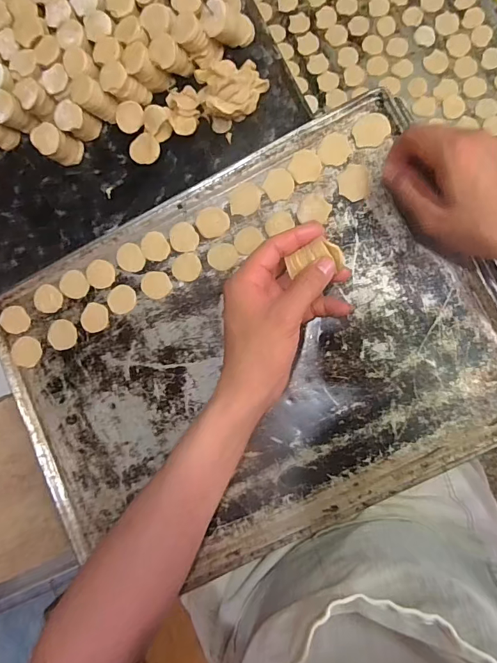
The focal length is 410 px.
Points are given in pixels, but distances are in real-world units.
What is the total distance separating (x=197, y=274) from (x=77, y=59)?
260 mm

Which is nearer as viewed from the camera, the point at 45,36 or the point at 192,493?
the point at 192,493

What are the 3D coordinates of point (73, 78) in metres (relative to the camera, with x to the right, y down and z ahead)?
(-0.182, -0.265, 0.440)

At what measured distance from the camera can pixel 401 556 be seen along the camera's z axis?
34.7 cm

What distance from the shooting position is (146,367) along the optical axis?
0.421 meters

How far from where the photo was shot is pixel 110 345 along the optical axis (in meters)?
0.429

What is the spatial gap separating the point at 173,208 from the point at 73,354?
179 mm

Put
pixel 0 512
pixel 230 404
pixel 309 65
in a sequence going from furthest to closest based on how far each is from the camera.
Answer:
pixel 309 65 > pixel 0 512 > pixel 230 404

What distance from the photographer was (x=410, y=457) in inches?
14.38

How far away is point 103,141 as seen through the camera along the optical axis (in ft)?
1.544

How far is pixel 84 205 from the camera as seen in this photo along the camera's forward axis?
471 millimetres

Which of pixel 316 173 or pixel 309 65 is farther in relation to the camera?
pixel 309 65

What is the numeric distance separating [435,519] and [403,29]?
0.663 meters

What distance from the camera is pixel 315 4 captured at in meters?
0.610

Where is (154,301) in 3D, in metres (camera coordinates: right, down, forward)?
(-0.093, -0.031, 0.420)

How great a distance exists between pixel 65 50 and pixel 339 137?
0.989ft

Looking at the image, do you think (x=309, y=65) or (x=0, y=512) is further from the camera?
(x=309, y=65)

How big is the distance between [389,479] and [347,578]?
0.289 feet

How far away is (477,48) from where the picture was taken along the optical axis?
56.1cm

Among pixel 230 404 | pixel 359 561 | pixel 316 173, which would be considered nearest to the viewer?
pixel 230 404

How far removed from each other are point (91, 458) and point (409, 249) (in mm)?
370

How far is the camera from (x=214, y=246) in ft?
1.349

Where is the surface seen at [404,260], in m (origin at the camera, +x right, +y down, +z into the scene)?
(0.147, -0.067, 0.379)
